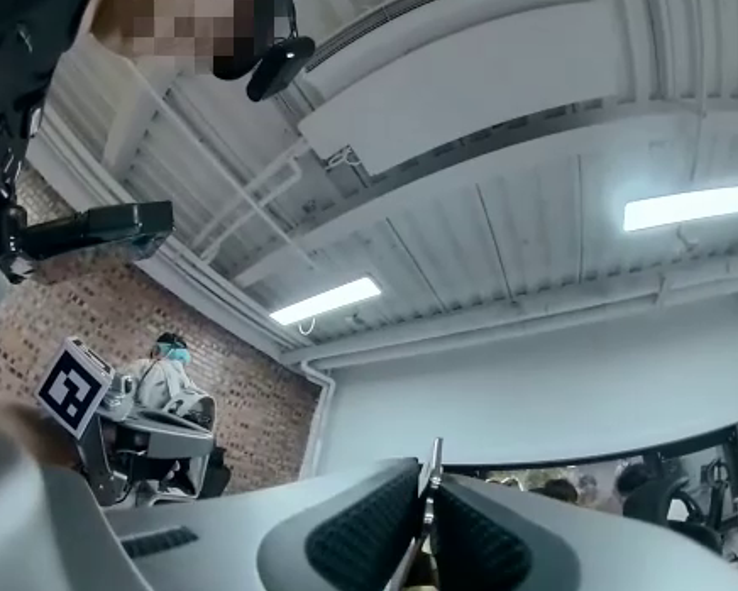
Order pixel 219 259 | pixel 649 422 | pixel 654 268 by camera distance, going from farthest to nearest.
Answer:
pixel 219 259 > pixel 654 268 > pixel 649 422

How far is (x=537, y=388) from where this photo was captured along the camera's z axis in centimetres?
193.3

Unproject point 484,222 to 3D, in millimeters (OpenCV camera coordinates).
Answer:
(901, -606, 1868)

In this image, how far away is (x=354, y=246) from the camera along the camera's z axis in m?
2.367

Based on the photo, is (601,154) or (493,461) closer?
(601,154)

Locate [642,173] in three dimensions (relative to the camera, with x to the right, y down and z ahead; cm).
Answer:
(187.5, -98.1, 109.7)

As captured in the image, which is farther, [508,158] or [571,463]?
[571,463]

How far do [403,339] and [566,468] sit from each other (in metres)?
1.950

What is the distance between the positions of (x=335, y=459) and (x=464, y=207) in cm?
299.7

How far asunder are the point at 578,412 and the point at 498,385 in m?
0.811

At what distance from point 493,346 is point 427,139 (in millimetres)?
2114

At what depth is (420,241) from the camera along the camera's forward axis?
2.161m

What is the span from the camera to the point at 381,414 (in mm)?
2786

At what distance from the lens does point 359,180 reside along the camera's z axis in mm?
1845

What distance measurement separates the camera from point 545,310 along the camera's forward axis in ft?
5.431

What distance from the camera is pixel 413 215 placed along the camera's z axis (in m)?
1.997

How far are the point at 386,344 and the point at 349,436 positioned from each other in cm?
129.3

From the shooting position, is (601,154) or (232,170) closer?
(601,154)

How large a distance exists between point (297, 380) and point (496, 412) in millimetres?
2574

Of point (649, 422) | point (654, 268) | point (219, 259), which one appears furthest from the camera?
point (219, 259)

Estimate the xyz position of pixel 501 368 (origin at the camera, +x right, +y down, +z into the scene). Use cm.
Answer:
(133.6, 73.8, 226.8)

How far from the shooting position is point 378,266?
8.149ft

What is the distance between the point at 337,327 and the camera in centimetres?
329.8
